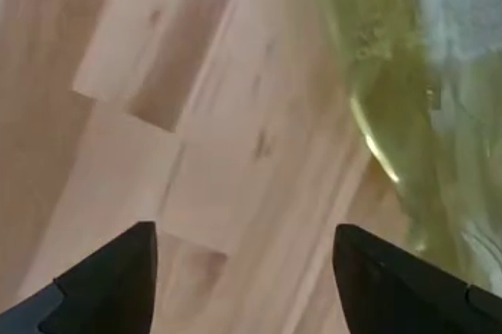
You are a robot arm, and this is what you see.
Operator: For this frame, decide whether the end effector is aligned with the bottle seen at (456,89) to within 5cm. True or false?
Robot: false
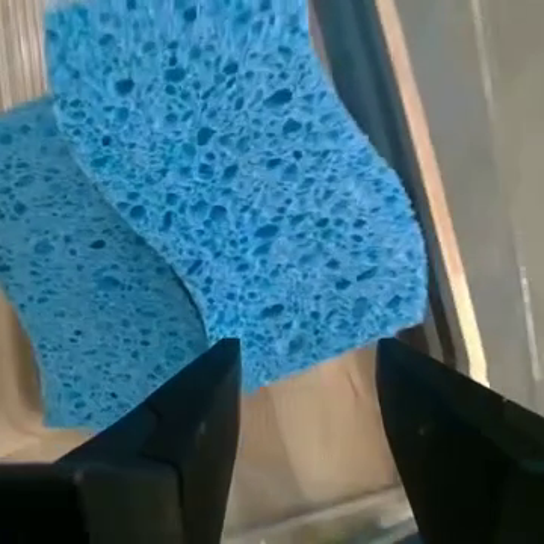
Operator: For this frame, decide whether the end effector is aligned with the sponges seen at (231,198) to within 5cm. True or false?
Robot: true
